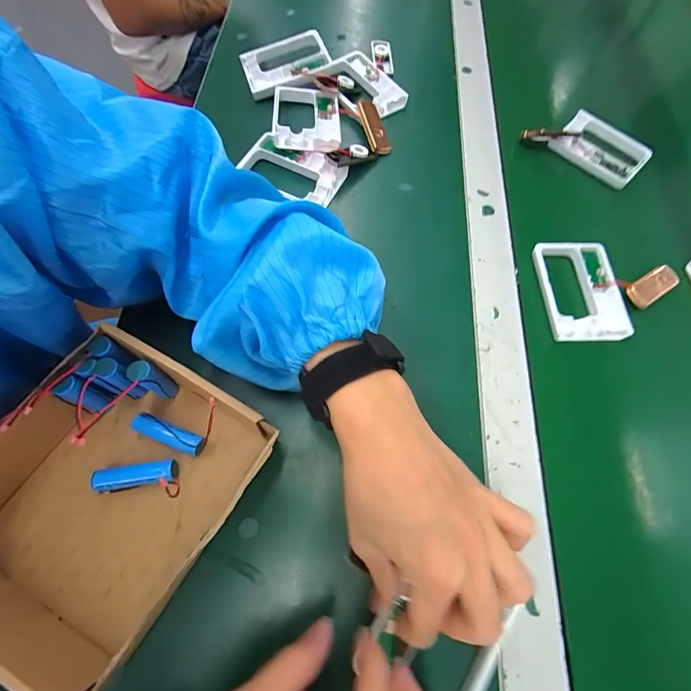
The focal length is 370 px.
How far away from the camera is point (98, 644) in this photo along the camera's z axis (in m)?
0.228

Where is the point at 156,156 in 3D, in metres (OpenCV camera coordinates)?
(-0.111, -0.112, 0.221)

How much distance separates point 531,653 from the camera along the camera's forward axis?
237 mm

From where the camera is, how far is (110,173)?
0.669 feet

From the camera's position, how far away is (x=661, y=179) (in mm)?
1084

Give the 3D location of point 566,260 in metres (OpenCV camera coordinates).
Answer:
(0.214, -0.083, 0.358)

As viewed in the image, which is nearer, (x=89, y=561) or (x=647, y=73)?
(x=89, y=561)

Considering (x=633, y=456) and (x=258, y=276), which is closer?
(x=258, y=276)

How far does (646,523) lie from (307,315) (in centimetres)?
37.8

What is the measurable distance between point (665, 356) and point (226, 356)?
1.212 ft

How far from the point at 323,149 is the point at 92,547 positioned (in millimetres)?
375

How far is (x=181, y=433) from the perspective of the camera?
26.6 centimetres

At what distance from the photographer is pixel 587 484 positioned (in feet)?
1.253

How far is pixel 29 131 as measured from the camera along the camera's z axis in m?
0.181

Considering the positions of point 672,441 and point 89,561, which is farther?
point 672,441

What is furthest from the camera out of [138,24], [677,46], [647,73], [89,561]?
[647,73]

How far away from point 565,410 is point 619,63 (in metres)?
1.119

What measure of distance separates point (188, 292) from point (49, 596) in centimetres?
20.7

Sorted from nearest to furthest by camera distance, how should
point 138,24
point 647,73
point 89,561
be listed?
point 89,561 → point 138,24 → point 647,73

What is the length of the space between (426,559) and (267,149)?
373 mm

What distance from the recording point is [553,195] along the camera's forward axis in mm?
1320

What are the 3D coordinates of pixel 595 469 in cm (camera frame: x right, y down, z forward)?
(25.4, 12.5, 37.7)

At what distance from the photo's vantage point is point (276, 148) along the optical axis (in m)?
0.369
